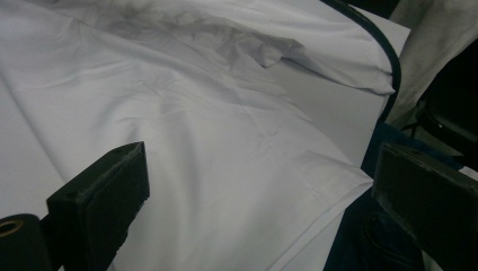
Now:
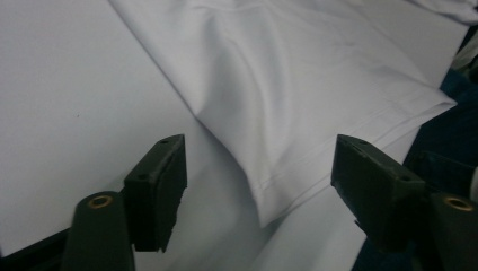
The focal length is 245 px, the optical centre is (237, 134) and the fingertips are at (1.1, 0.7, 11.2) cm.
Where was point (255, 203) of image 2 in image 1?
out of view
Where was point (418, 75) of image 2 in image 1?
[340, 155]
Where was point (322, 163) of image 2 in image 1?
out of view
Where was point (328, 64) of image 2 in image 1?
[250, 158]
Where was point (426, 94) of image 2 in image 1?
[346, 176]
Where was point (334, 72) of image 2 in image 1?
[256, 167]
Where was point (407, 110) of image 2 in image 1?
[329, 196]
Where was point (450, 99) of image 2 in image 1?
[369, 179]
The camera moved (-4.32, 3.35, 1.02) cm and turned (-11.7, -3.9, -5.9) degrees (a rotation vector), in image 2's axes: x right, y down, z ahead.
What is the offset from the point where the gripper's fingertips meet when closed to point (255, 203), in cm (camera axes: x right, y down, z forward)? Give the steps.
Match in image 1: out of view, so can't triangulate
Depth by eye ≈ 11.8 cm
Right of the camera = (x - centre x) × depth / focal length = (255 - 237) × 11.8 / 245 = 0.9 cm
Down from the camera = (y - centre y) × depth / focal length = (203 - 134) × 11.8 / 245 = 3.3 cm
Offset = (right, down, depth) - fingertips = (0.9, 3.3, 11.8) - (1.1, 0.7, 11.2) = (-0.2, 2.6, 0.6) cm
Between the fingers? no
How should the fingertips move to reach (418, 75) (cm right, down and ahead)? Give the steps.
Match in image 1: (340, 155)
Lens distortion: small
With the camera's turn undone = (340, 155) rotated by (11.7, 3.9, 5.9) degrees = (360, 116)
Parallax in x = 360 - 418 = -58 px
Pixels from centre = 360 - 237 = 123 px
Depth = (focal length × move right - pixels from centre × move ahead) / parallax = (245 × (-4.32) - 123 × 1.02) / (-58) = (-1058.4 - 125.46) / (-58) = -1183.86 / (-58) = 20.4 cm
Right of the camera ≈ 15.3 cm
Down from the camera ≈ -5.0 cm
Offset = (right, down, depth) - fingertips = (15.3, -5.0, 20.4) - (1.1, 0.7, 11.2) = (14.2, -5.7, 9.2) cm
Between the fingers? no
